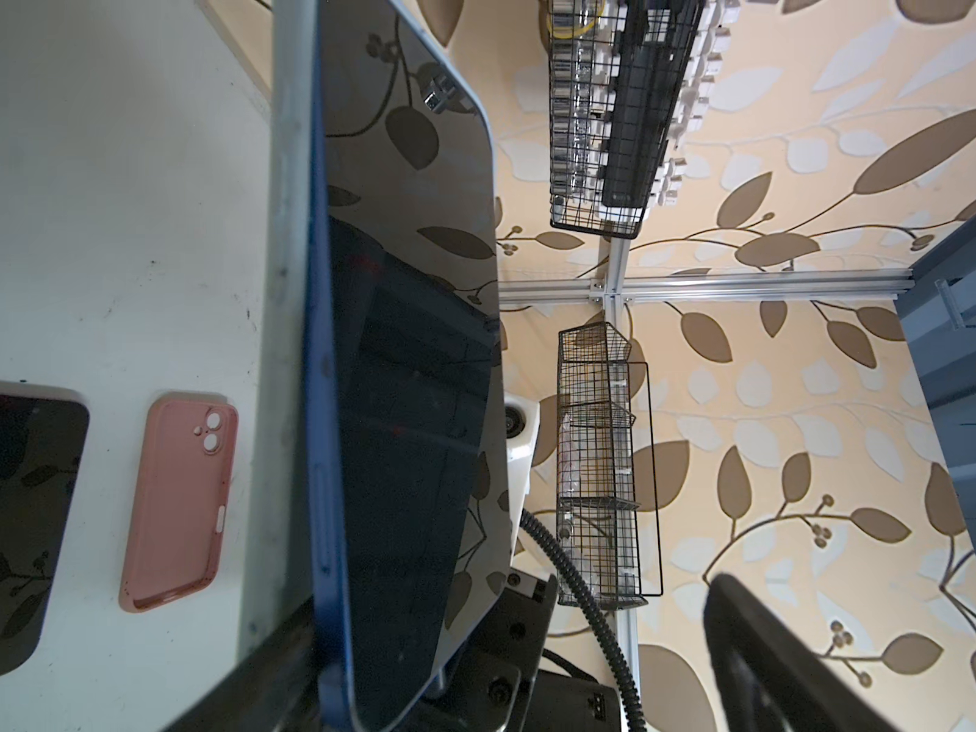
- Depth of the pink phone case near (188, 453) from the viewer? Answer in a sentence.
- Its depth is about 34.9 cm.
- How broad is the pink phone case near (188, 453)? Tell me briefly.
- 7.5 cm or so.
